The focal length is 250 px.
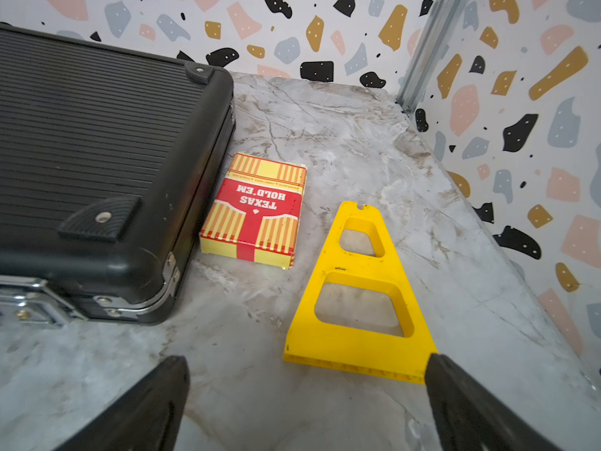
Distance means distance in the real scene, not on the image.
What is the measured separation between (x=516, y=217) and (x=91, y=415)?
1.353ft

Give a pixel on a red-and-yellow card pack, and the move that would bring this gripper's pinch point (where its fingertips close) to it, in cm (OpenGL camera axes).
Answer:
(255, 210), offset (-3.8, 6.1, -10.0)

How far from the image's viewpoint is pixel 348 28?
1.260ft

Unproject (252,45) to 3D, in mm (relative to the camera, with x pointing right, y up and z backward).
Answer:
(-73, 255, -387)

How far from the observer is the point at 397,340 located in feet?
0.52

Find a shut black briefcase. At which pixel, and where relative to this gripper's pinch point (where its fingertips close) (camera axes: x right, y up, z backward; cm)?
(71,156), offset (-13.2, 8.6, -5.0)

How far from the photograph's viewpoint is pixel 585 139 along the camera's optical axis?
234 mm

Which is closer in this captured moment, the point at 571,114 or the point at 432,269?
the point at 432,269

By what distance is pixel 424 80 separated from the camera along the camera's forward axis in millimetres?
437

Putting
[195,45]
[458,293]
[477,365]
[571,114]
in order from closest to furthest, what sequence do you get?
[477,365]
[458,293]
[571,114]
[195,45]

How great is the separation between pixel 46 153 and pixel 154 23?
1.039ft

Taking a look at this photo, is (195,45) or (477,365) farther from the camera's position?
(195,45)

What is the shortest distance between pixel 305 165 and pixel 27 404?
0.809ft

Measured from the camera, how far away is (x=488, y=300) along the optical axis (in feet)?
0.67

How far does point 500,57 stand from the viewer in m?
0.32

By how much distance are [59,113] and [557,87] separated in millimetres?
439

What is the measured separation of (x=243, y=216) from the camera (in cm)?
19.0

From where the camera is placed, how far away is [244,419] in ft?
0.44

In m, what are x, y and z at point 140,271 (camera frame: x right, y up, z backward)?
(-0.072, -0.019, -0.117)
